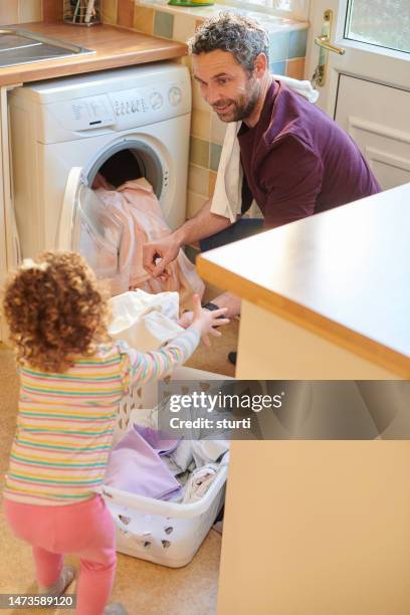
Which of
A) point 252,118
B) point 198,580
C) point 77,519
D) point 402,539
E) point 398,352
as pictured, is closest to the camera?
point 398,352

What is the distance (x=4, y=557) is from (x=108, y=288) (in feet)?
2.82

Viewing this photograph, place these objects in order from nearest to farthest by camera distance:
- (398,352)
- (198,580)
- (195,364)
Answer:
(398,352)
(198,580)
(195,364)

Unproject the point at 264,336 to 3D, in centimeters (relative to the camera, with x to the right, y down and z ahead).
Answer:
(10, 5, 137)

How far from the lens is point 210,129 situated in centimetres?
312

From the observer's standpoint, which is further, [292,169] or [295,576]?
[292,169]

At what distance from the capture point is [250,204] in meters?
2.86

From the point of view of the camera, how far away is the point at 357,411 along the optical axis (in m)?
1.35

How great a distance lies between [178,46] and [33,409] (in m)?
1.83

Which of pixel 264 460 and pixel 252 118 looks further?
pixel 252 118

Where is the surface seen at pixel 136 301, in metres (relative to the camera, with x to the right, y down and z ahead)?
(-0.19, -0.02, 2.39)

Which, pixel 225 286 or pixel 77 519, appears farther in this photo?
pixel 77 519

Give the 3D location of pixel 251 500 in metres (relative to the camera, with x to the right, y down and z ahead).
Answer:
(0.08, 0.35, 1.54)

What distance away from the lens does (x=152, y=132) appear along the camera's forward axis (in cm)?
302

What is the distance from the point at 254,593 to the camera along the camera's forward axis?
161 centimetres

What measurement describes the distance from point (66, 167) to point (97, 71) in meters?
0.38

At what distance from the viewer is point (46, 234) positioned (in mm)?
2822

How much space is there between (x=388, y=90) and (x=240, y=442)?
1.74m

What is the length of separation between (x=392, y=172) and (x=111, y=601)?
172 cm

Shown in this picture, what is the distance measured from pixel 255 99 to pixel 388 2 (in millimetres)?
754

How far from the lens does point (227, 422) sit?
2.17 metres

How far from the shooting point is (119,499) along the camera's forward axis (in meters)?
2.01

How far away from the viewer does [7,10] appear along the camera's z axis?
3.30m
